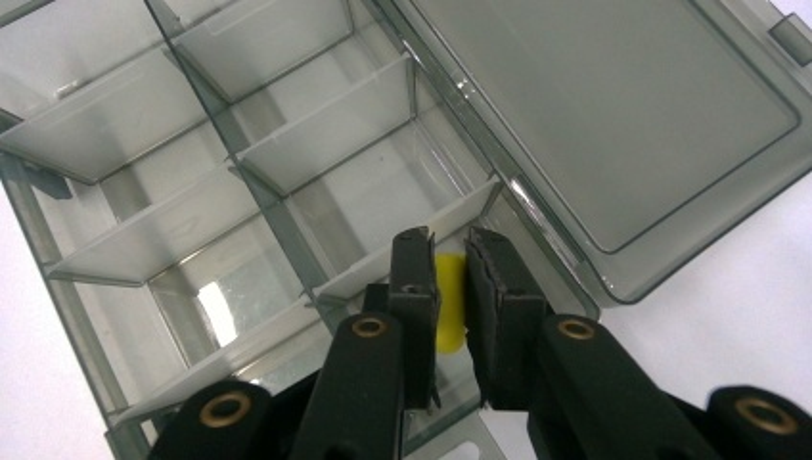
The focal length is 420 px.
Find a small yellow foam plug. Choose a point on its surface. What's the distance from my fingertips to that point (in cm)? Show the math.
Where the fingertips would meet: pixel (438, 254), depth: about 11.2 cm
Small yellow foam plug: pixel (449, 263), depth: about 9.6 cm
Ahead = object depth - fingertip depth = 9.6 - 11.2 = -1.6 cm
Right of the fingertips: about 0.1 cm
Down from the fingertips: about 0.1 cm
Straight-line distance = sqrt(ahead^2 + right^2 + down^2) = sqrt((-1.6)^2 + 0.1^2 + 0.1^2) = 1.6 cm
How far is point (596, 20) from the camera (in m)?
0.17
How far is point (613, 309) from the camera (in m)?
0.15
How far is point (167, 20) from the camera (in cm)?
14.7
